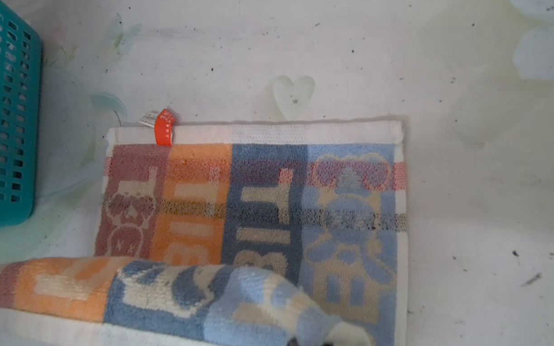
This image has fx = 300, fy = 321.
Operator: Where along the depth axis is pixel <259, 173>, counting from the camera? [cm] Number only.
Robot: 22.4
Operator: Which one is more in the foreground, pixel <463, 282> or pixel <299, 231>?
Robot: pixel <463, 282>
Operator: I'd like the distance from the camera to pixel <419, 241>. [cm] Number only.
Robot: 17.2
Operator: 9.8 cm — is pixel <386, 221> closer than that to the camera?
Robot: nope
